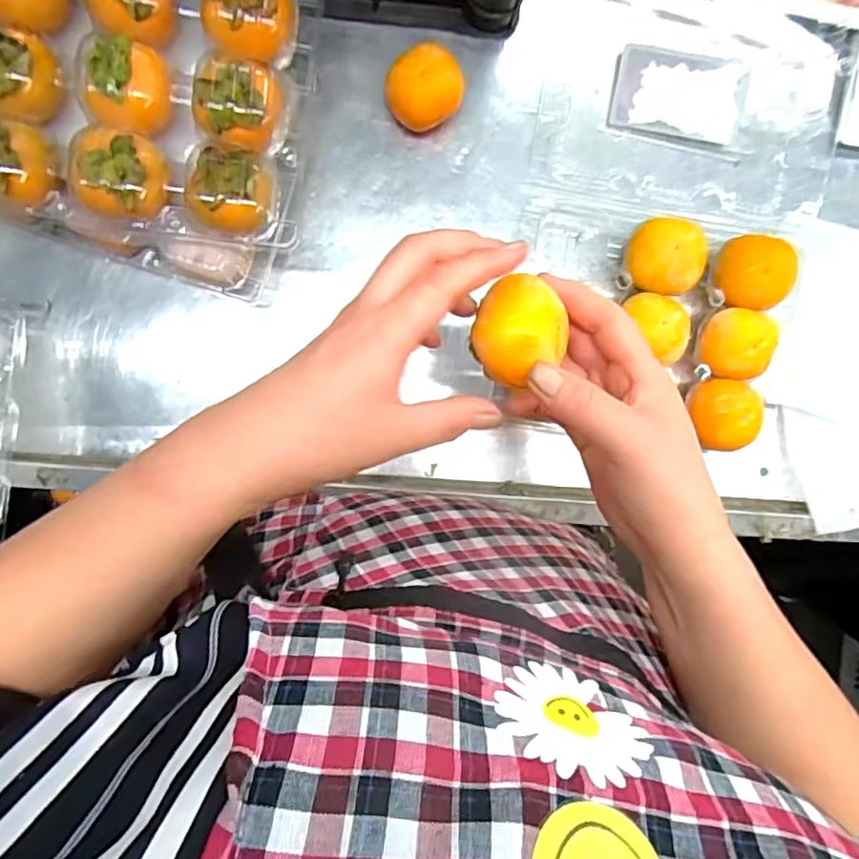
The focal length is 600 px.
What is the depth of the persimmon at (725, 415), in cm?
46.6
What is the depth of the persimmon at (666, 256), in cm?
45.3
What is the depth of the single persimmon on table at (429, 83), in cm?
44.0
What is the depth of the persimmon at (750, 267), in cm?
45.7
